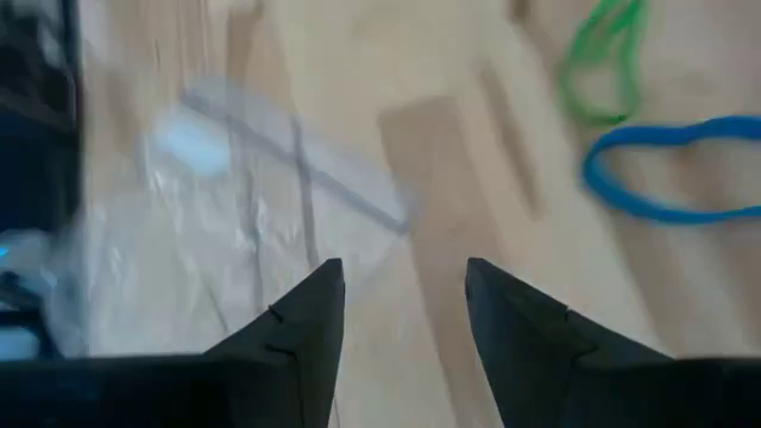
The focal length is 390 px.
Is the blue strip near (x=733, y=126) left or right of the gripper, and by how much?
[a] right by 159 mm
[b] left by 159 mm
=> a
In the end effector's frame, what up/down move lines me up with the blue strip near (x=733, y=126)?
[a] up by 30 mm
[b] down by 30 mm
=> a
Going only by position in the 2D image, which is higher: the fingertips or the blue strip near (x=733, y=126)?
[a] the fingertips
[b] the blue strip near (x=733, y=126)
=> b
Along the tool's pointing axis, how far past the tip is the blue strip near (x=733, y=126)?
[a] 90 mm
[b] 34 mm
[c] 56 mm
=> a
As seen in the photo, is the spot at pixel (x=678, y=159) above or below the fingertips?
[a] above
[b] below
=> a
